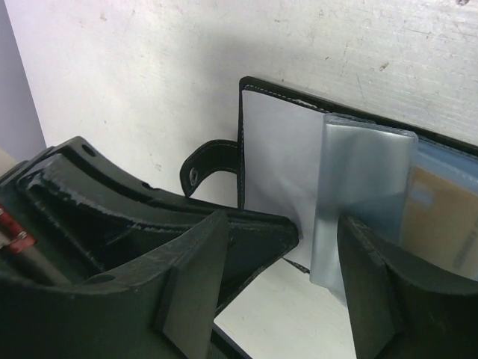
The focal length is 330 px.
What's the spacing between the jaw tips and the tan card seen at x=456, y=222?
72 millimeters
